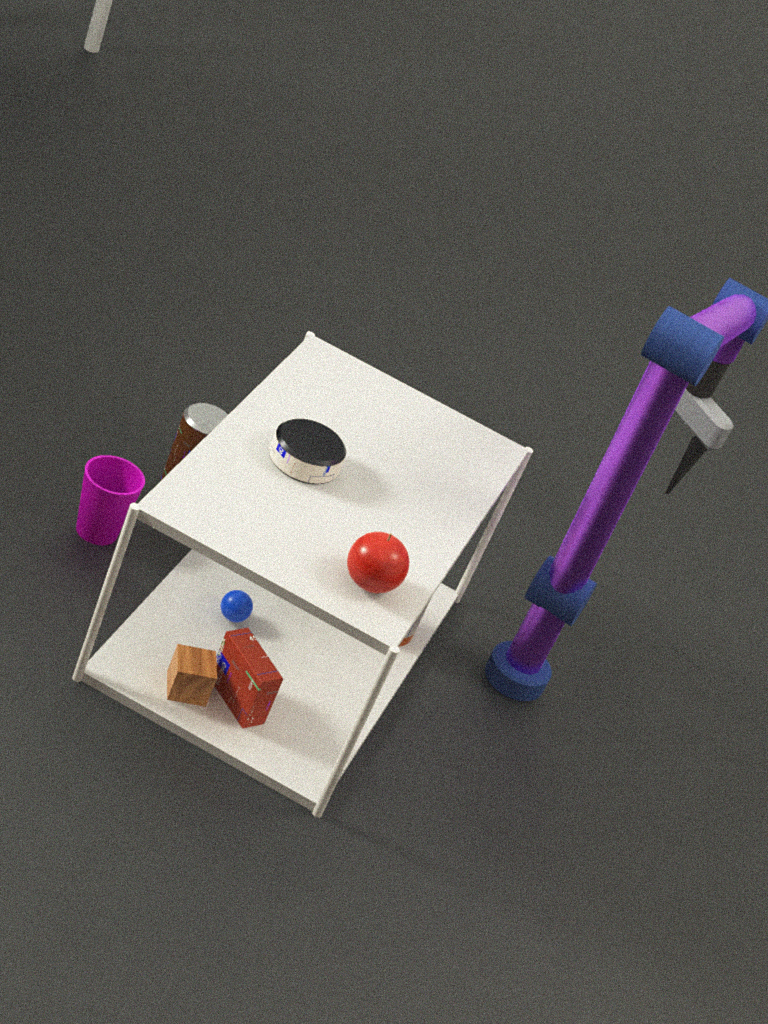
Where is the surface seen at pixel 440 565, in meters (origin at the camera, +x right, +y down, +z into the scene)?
(0.063, 0.060, 2.067)

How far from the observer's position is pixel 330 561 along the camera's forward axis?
200.4 cm

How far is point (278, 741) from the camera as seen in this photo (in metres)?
2.12

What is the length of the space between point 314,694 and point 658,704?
50.7 centimetres

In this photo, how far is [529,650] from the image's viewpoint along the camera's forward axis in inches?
91.25

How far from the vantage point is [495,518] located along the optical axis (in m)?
2.38

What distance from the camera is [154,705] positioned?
2.10 meters

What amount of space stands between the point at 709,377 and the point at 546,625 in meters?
0.41

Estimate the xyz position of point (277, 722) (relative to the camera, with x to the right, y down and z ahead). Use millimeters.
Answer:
(-124, 245, 2147)

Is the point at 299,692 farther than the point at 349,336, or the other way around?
the point at 349,336

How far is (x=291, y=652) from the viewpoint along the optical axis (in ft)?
7.39

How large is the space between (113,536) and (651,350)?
0.73m

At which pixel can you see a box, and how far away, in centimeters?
(246, 678), 209.9 centimeters

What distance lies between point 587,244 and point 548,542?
0.99 meters

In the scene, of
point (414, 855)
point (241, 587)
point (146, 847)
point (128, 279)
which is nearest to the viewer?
point (146, 847)

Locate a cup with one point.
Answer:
(107, 497)

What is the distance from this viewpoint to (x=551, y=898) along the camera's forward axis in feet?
6.88

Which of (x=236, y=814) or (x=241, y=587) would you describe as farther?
(x=241, y=587)

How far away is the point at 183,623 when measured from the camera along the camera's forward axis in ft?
7.30
